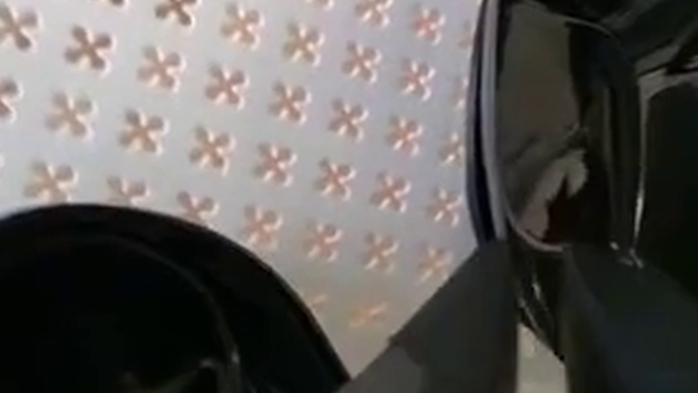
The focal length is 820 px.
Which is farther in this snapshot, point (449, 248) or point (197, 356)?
point (449, 248)

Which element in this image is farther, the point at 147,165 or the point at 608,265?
the point at 147,165

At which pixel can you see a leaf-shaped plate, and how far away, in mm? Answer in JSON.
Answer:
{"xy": [663, 112], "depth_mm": 148}

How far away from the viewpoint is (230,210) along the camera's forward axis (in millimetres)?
148

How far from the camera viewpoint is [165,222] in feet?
0.44

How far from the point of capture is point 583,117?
0.14m

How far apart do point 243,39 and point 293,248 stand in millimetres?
39

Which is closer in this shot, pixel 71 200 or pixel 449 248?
pixel 71 200

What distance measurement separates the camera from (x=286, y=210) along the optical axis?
5.93 inches

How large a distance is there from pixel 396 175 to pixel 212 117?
3.5cm

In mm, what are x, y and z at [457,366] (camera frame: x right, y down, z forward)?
(9, 14, 70)

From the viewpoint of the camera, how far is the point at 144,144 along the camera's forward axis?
143 millimetres

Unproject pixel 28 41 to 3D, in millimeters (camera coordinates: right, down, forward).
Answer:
(-50, -25, 138)

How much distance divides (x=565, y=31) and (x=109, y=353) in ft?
0.30

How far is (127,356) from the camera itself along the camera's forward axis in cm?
13.2

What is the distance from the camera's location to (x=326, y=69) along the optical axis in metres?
0.15

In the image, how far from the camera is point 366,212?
0.15 m
